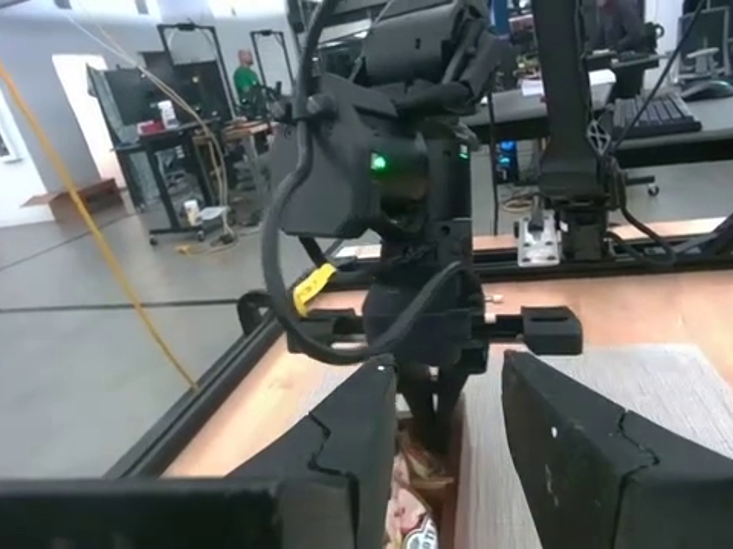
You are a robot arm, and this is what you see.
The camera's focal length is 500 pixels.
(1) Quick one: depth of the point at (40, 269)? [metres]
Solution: 4.456 metres
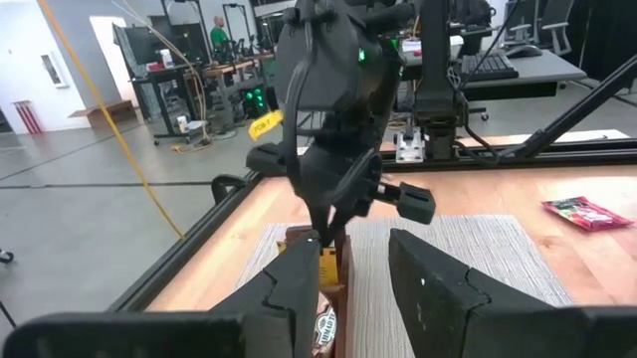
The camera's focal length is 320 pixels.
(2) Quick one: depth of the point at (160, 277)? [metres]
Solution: 0.404 metres
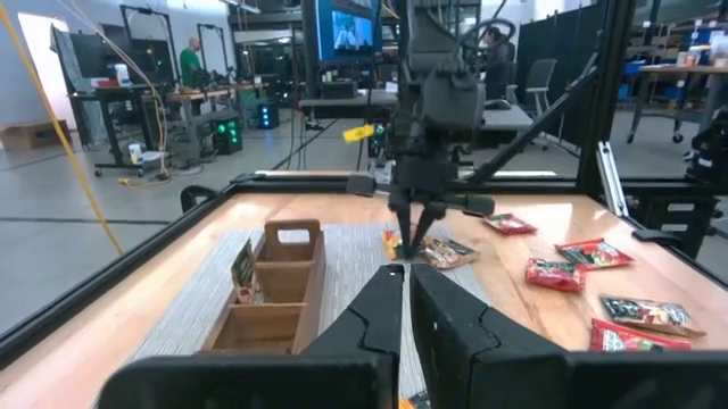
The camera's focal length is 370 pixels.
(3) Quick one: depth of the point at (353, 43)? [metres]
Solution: 1.380 metres
